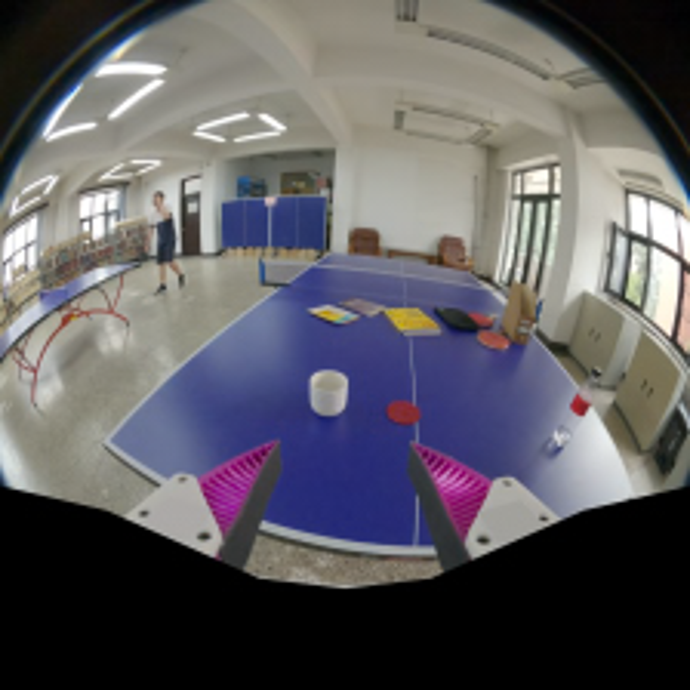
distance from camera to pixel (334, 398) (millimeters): 655
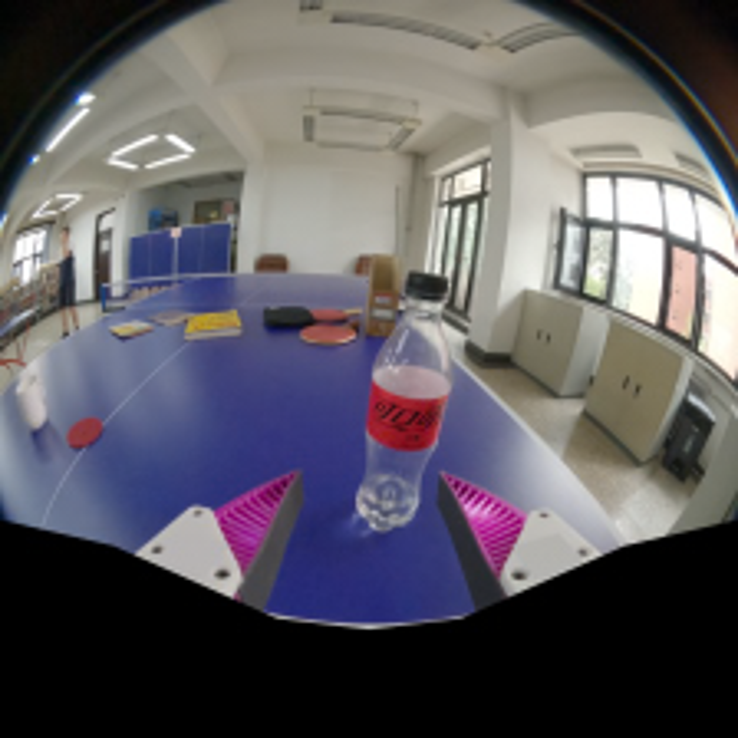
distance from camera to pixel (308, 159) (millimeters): 5038
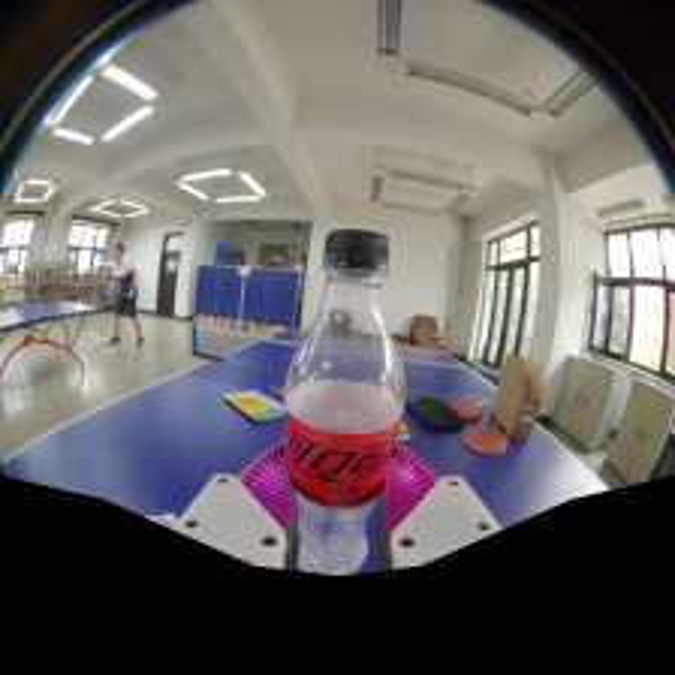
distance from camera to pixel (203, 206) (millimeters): 6198
